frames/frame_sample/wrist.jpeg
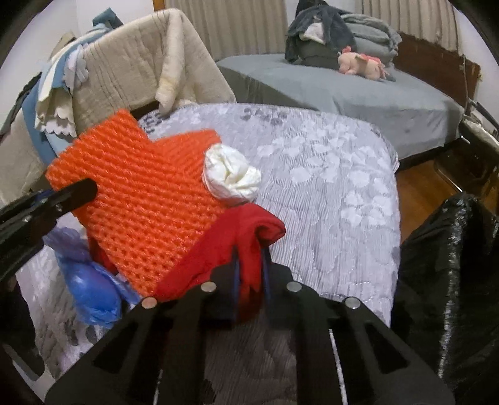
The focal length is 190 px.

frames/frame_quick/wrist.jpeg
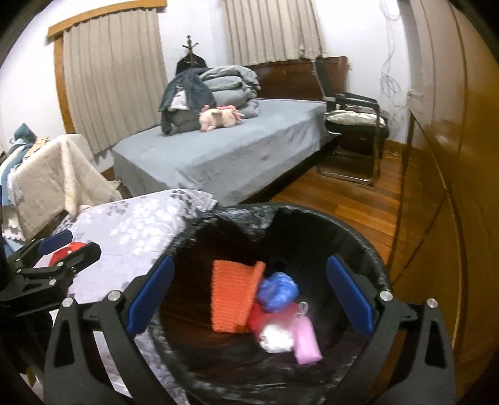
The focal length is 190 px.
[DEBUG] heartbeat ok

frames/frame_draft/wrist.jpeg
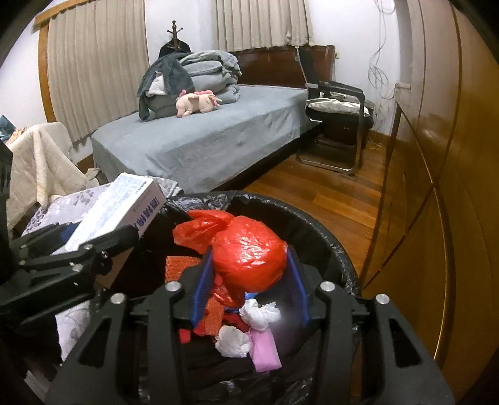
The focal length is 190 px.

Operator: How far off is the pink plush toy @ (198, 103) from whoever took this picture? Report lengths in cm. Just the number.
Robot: 108.6
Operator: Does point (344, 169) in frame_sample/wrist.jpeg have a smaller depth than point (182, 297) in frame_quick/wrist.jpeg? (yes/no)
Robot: Yes
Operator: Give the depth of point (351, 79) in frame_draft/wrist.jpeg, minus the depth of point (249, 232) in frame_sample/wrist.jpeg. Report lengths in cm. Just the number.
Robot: 143.1
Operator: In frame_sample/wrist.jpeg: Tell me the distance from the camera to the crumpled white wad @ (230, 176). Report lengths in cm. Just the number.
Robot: 15.3
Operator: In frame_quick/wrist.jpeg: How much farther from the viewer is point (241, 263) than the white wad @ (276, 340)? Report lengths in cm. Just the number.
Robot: 13.2
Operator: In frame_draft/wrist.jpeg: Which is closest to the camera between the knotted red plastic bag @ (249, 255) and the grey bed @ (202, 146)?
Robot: knotted red plastic bag
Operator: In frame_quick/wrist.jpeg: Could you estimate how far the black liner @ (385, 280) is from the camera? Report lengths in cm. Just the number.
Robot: 18.9
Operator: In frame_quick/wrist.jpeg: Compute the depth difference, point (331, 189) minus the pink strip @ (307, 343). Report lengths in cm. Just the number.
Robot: 104.3
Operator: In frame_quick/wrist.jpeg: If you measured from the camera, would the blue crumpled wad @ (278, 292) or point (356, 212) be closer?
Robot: blue crumpled wad @ (278, 292)
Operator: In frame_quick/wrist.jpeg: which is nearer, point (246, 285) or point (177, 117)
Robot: point (246, 285)
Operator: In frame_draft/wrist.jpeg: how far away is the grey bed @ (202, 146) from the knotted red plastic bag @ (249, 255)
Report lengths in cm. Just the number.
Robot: 81.2
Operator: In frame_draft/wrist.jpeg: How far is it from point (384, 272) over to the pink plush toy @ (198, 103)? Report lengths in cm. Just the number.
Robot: 129.0
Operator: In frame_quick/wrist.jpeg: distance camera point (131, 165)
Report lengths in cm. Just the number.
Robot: 110.6
